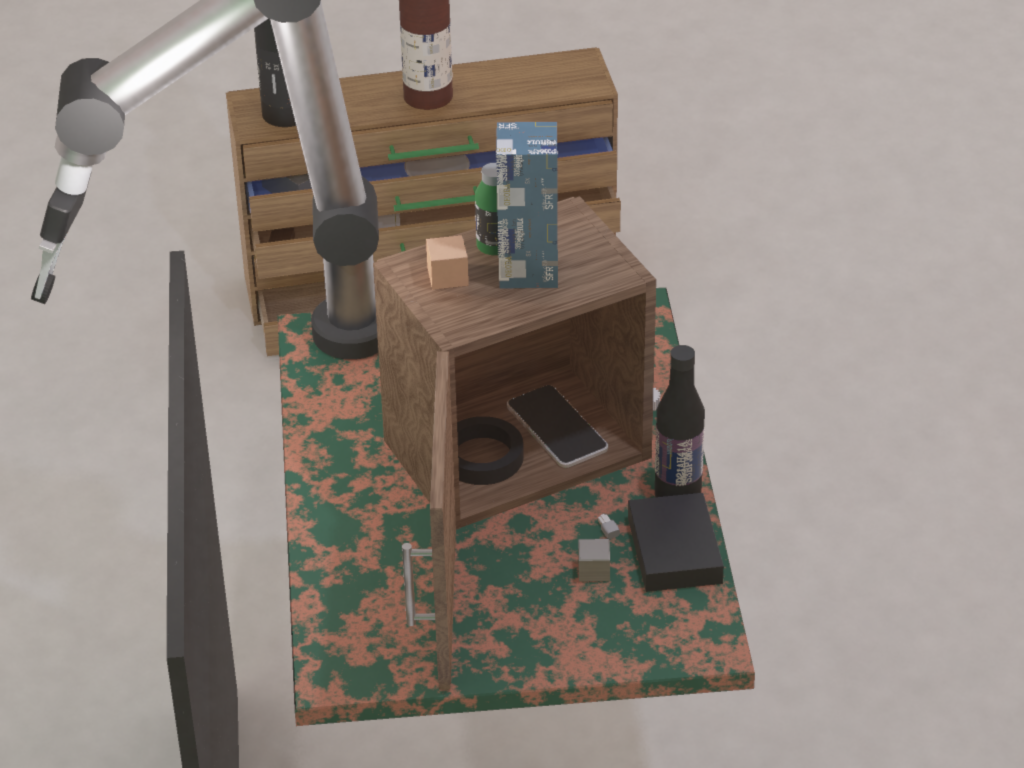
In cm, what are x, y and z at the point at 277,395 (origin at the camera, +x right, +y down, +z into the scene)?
(-41.8, 2.1, 463.7)

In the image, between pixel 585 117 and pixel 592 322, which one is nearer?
pixel 592 322

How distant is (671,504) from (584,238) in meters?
0.349

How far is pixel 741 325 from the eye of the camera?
187.76 inches

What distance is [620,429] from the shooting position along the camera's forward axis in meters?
3.383

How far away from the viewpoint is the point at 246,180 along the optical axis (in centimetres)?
456.8

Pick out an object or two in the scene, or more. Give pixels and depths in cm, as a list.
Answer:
- cube (447, 262): 314.0 cm
- box (675, 542): 319.4 cm

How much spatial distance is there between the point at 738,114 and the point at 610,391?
6.628 feet

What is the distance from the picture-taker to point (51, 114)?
209.77 inches

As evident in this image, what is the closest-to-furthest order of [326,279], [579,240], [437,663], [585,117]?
[437,663]
[579,240]
[326,279]
[585,117]

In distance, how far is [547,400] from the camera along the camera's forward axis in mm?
3417

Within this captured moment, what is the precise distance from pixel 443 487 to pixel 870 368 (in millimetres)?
1923

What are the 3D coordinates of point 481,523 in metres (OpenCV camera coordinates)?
(-0.038, 0.175, 3.271)

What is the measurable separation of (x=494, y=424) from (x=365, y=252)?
0.288 meters

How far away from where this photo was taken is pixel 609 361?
3.349 m

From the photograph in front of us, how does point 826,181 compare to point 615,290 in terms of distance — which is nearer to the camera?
point 615,290

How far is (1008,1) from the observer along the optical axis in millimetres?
5603

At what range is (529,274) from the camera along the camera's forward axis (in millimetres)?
3148
